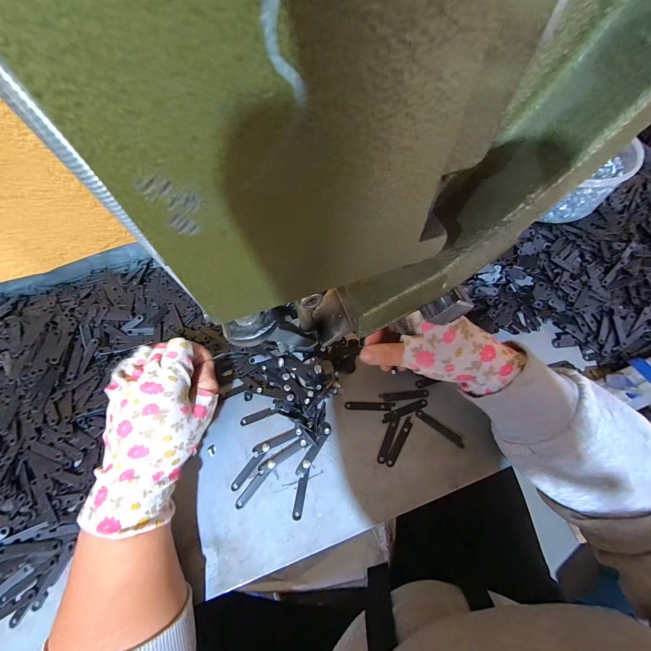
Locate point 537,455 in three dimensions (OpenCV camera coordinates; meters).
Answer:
(0.177, 0.109, 0.241)

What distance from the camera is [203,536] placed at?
26.7 cm

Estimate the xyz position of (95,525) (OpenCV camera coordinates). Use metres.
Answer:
(-0.163, 0.141, 0.204)

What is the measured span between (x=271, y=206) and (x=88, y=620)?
0.287m

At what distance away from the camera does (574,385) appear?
0.792ft

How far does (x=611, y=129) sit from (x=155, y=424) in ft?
0.950

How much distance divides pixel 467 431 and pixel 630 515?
4.83 inches

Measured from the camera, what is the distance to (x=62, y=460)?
0.945 feet

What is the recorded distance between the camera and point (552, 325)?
34.9 cm

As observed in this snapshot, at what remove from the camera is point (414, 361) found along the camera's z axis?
248 mm

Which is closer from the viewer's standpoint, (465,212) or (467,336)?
(465,212)

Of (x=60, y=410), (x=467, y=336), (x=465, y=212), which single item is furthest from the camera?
(x=60, y=410)

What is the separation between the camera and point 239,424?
1.021 ft

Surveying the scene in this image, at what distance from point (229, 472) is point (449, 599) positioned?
0.291m

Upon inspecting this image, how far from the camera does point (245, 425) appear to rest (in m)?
0.311

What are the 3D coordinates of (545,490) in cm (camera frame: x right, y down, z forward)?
(19.3, 14.5, 25.2)

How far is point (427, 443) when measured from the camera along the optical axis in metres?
0.298

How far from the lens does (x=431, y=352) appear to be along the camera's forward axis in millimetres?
242

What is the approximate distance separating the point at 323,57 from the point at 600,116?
0.096 metres

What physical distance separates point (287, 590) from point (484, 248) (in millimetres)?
521

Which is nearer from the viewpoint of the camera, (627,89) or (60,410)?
(627,89)

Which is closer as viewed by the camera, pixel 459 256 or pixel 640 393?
pixel 459 256

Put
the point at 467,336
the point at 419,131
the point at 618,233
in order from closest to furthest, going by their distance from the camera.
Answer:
the point at 419,131 < the point at 467,336 < the point at 618,233
